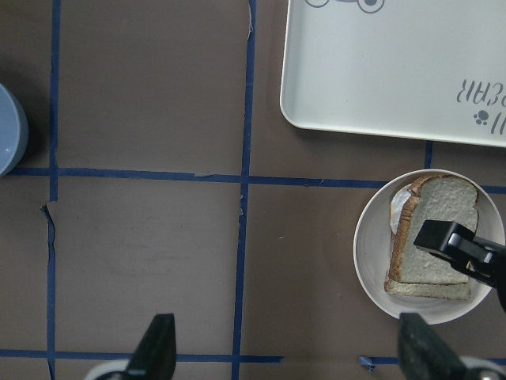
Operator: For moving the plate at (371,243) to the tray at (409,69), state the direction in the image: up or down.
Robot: Up
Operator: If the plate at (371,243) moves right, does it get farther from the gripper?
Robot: Yes
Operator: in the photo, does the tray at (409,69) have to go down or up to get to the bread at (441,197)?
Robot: Down
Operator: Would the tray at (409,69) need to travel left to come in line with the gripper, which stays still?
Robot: Yes
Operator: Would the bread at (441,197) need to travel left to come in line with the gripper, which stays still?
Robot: Yes
